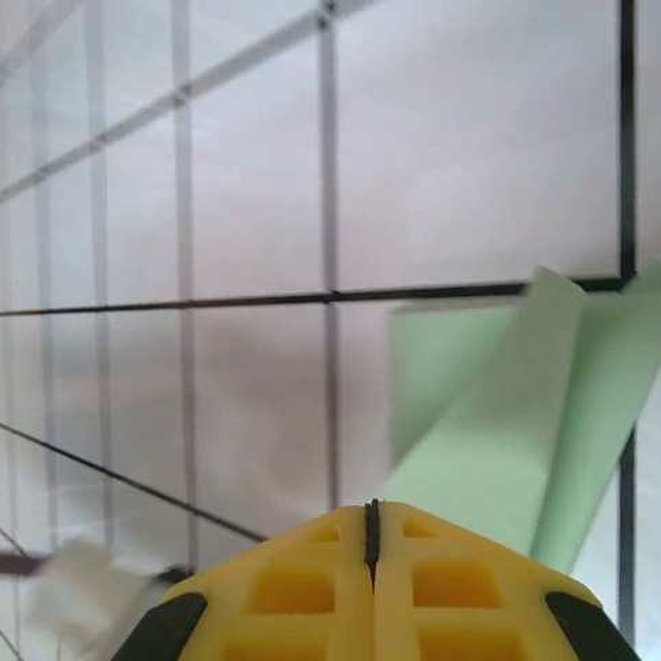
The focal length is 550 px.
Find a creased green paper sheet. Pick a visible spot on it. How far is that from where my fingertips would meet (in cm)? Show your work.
Where the fingertips would meet: pixel (373, 537), depth ≈ 9.3 cm
Creased green paper sheet: pixel (455, 475), depth ≈ 16.1 cm
Forward = object depth − fingertip depth = 16.1 − 9.3 = 6.8 cm
Right of the fingertips ≈ 2.6 cm
Down from the fingertips ≈ 0.7 cm
Total distance = √(forward² + right² + down²) = √(6.8² + 2.6² + 0.7²) = 7.3 cm
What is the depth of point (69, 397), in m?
0.369
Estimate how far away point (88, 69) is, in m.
0.331
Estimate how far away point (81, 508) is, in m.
0.363
